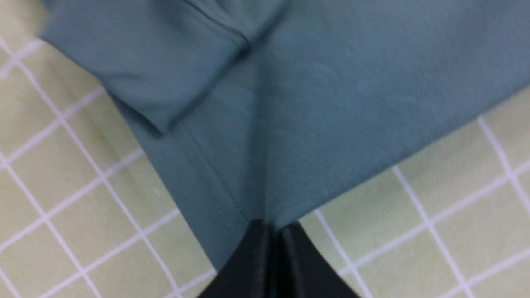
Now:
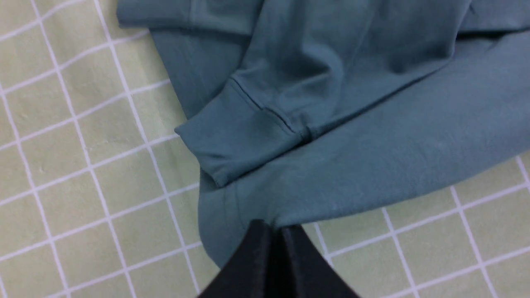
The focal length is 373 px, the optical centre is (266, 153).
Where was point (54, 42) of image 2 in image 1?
out of view
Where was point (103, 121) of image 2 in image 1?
out of view
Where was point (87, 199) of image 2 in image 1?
out of view
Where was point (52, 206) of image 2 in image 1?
out of view
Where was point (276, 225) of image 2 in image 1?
on the gripper
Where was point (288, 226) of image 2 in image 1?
on the gripper
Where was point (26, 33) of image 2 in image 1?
out of view
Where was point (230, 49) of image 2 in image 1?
out of view
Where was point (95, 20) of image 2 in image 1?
out of view
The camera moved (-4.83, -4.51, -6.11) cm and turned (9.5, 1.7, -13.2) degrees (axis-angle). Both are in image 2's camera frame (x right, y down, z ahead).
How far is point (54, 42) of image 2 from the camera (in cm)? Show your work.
In image 1: out of view, so can't triangulate
Estimated depth ≈ 28.4 cm
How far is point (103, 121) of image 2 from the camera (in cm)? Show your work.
In image 1: out of view, so can't triangulate
Estimated depth ≈ 27.8 cm
